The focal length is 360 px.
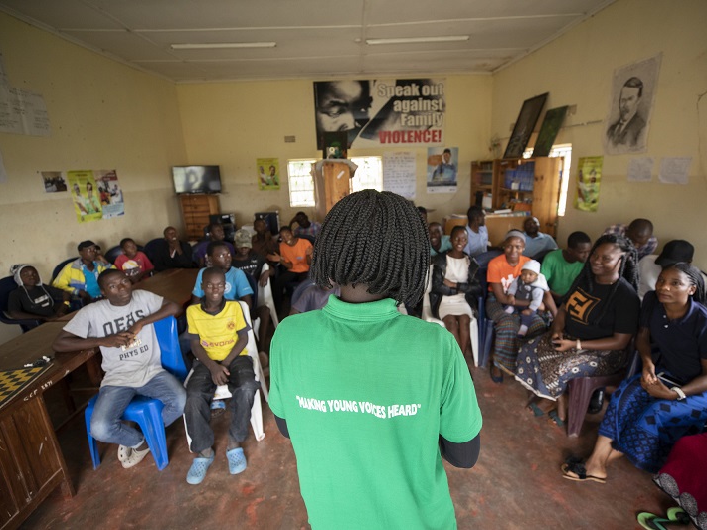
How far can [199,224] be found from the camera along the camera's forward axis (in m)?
6.71

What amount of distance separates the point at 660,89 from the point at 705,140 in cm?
68

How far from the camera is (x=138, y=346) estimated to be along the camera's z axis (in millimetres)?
2405

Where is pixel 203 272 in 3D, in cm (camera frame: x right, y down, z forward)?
(-109, 6, 265)

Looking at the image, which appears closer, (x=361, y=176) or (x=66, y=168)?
(x=66, y=168)

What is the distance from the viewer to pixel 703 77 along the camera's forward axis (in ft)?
8.91

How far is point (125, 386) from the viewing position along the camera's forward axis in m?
2.31

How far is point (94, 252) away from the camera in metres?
3.95

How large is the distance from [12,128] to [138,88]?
2453 millimetres

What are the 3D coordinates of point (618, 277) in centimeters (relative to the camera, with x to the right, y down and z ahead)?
(173, 8, 229)

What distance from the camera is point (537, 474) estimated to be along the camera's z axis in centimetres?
209

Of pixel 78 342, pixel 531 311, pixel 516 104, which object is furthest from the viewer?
pixel 516 104

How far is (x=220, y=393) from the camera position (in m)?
2.45

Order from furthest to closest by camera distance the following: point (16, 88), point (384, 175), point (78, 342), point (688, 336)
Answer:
point (384, 175)
point (16, 88)
point (78, 342)
point (688, 336)

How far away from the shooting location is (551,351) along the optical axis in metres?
2.47

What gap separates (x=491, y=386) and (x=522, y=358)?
1.54ft

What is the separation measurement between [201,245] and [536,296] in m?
4.26

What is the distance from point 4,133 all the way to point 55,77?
1.06m

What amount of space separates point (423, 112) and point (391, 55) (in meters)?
1.57

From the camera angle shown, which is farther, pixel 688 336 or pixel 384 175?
pixel 384 175

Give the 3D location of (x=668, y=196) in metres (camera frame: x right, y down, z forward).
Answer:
(2.78, -0.60, 3.07)

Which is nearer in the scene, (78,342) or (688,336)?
(688,336)

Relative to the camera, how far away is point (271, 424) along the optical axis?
267cm
